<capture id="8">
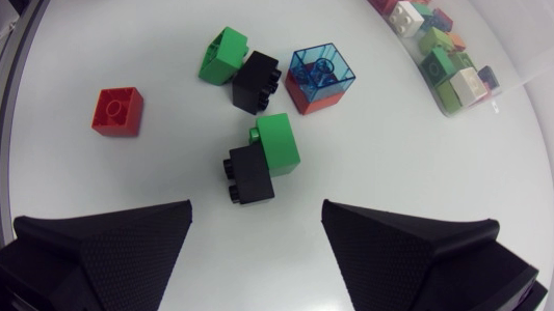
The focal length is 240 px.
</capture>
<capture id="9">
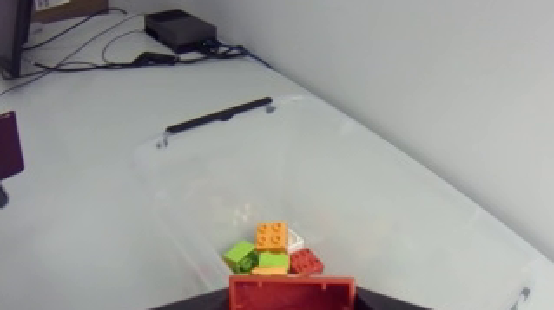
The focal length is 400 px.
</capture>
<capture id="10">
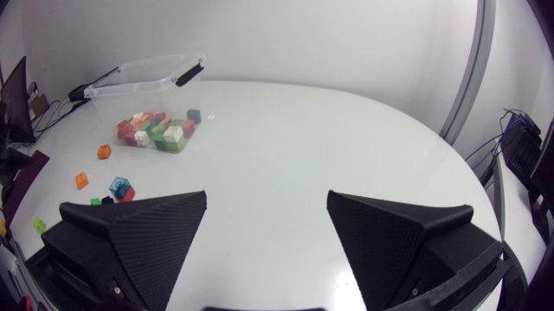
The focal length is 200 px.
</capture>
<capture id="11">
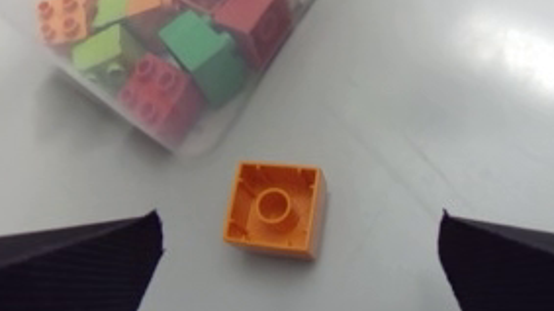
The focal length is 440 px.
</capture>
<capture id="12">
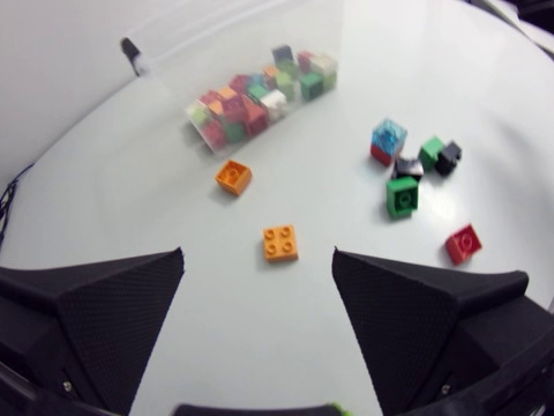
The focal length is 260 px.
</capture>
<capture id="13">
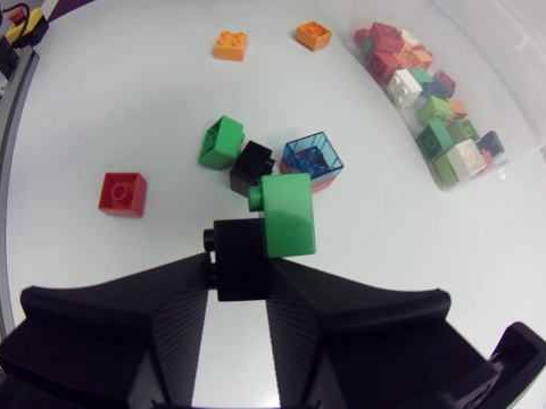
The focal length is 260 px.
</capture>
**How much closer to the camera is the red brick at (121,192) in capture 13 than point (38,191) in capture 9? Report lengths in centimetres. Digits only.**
32.9

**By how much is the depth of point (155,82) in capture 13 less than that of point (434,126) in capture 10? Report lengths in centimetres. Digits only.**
46.2

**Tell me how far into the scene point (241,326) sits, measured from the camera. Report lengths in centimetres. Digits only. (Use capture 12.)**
24.4

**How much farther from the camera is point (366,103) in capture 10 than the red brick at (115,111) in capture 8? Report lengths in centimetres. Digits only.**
47.2

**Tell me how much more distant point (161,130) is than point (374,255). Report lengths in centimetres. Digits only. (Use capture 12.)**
15.2

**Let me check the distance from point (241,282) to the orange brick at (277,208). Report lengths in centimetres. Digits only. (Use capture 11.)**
3.5

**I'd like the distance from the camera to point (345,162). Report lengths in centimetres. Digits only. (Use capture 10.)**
39.4

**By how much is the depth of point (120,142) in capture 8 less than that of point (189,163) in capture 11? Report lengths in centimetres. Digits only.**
4.9

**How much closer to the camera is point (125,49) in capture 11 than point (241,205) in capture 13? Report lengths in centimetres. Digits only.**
7.4

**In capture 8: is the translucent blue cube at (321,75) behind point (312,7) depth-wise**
No

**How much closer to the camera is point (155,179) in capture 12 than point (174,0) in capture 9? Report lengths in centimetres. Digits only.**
89.5

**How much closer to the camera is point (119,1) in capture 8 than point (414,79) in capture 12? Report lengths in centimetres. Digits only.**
17.7

